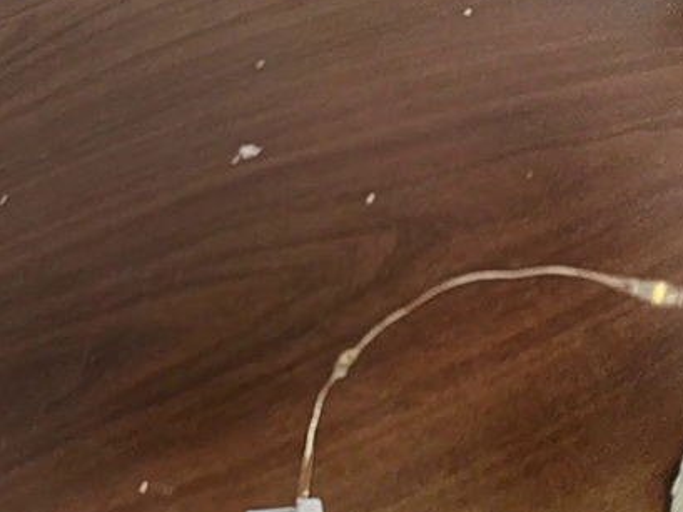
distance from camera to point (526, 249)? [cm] Roughly 22.8 centimeters.
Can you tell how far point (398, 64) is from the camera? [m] Roughly 0.255 meters.
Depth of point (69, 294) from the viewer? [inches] Roughly 8.2 inches.
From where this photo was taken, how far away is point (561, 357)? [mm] Roughly 214 millimeters.
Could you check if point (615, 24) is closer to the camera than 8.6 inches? No.
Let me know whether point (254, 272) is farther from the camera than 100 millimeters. Yes.
